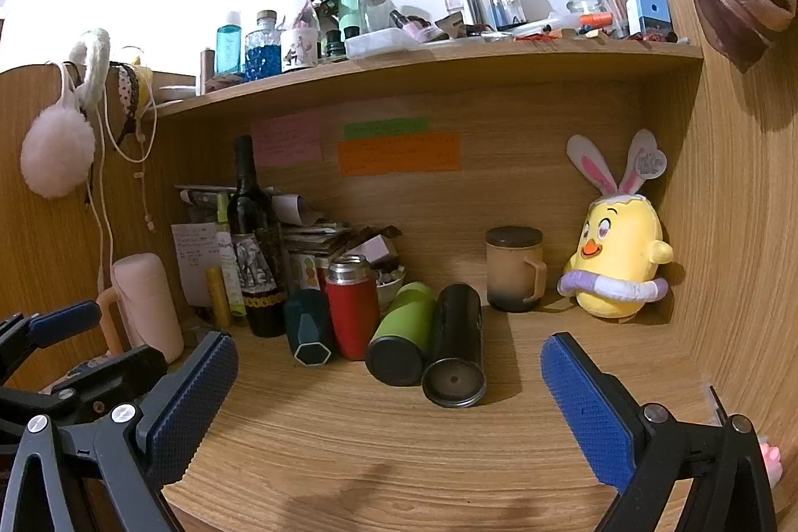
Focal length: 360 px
Q: If the brown lidded mug were in the middle of the frame, which direction, right or left, would the camera turn to put the red flask there instead?
A: Left.
Q: To switch this shot from landscape to portrait, suppose you rotate it a quarter turn to the left, counterclockwise. Would the dark teal cup @ column 309, row 329 then sit below or above the black cup @ column 456, row 344?
A: Below.
Q: A list of the two items meant to run from left to right was accidentally written right to left. Which item heads that mistaken list, the dark teal cup @ column 309, row 329 or the brown lidded mug?
A: The brown lidded mug.
